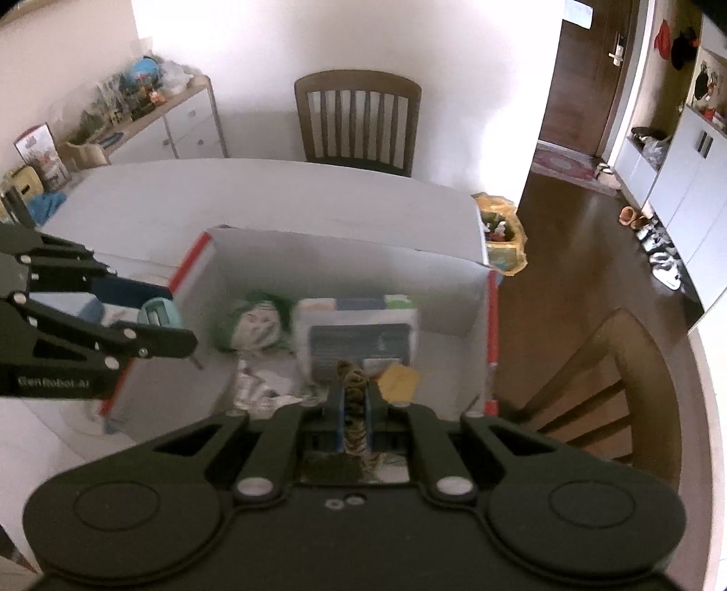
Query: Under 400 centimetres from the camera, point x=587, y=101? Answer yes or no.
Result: yes
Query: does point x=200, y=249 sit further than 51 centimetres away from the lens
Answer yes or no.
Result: no
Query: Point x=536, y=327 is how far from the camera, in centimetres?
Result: That's 120.2 centimetres.
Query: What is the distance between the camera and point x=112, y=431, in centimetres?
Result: Looks like 28.4 centimetres.
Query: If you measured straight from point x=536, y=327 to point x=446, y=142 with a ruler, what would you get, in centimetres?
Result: Around 77.1 centimetres, point to point.
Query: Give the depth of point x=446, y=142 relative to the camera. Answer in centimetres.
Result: It's roughly 106.0 centimetres from the lens.
